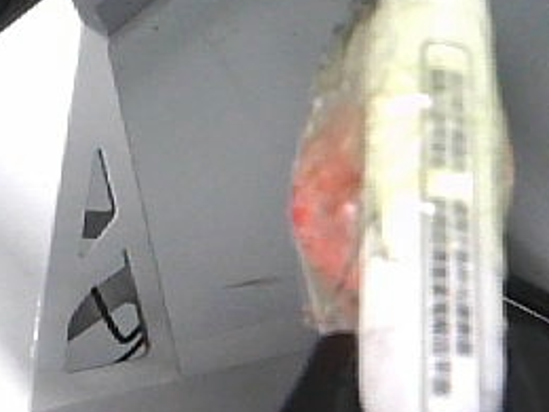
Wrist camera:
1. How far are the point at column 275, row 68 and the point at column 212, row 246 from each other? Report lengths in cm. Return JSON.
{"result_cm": 24.0}
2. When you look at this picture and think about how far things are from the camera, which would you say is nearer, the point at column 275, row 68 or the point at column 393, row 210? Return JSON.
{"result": "point at column 393, row 210"}
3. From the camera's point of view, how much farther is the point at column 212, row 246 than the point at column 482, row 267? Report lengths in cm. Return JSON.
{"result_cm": 122.6}
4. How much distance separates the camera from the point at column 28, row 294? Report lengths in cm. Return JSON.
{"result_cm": 56.8}
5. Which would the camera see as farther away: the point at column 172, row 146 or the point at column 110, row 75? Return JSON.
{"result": "point at column 172, row 146"}
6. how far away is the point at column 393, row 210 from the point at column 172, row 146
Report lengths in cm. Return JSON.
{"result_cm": 130.5}
